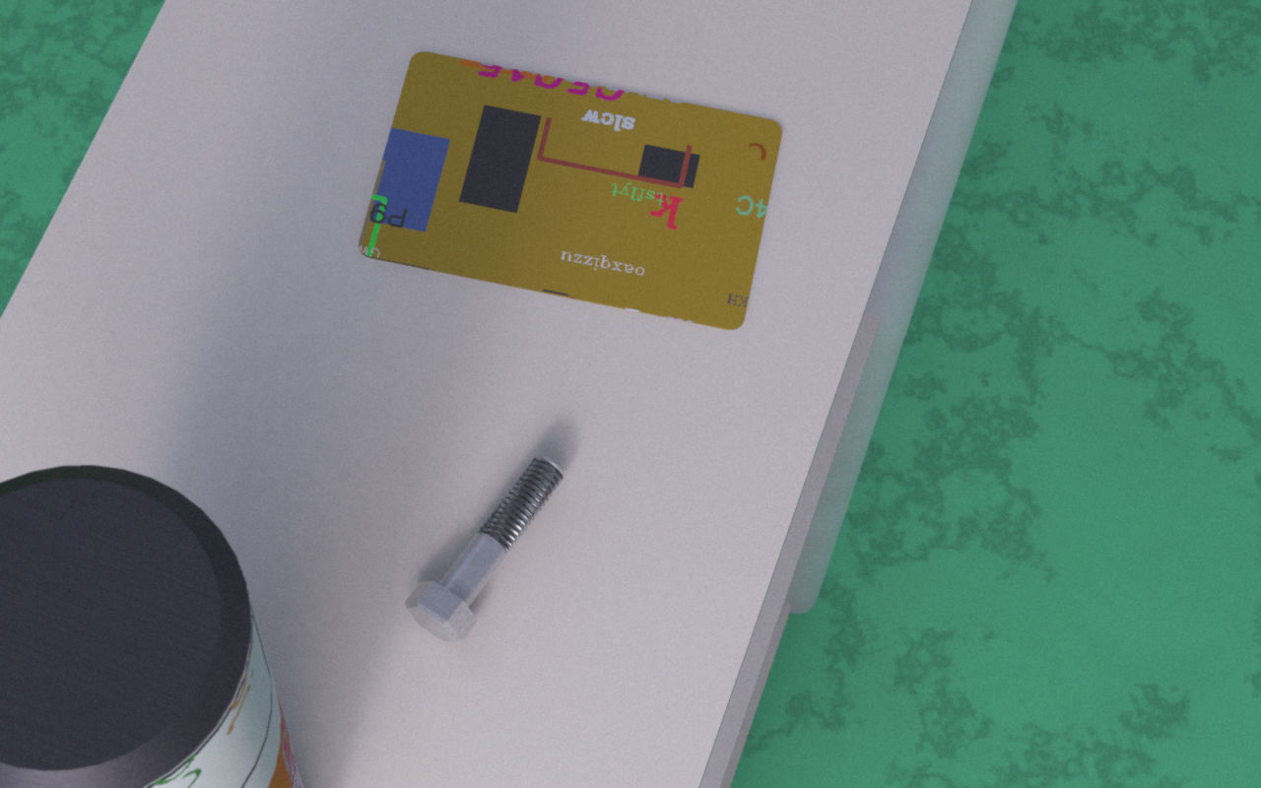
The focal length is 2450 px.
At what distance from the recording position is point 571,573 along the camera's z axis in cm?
50.6

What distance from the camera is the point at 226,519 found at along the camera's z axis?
0.508m

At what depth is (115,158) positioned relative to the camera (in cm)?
54.2

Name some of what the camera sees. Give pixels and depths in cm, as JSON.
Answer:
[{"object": "bolt", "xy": [483, 555], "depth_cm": 49.6}]

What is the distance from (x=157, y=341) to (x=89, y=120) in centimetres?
74.6

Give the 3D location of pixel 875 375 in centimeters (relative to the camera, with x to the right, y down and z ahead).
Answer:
(9.1, -0.7, 90.8)

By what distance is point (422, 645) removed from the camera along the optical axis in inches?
19.61

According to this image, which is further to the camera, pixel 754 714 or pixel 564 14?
pixel 754 714

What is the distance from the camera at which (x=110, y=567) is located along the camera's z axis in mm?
360

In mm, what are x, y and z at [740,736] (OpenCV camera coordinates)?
(50, 155, 1108)

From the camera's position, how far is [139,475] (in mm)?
371

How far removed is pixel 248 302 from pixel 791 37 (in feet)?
0.457

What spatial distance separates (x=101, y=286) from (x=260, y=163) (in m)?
0.045

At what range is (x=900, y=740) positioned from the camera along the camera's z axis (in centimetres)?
112.2

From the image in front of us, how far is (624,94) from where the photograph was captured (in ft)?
1.818

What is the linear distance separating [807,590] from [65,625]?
78.0 centimetres

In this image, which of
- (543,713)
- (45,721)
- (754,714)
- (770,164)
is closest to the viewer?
(45,721)
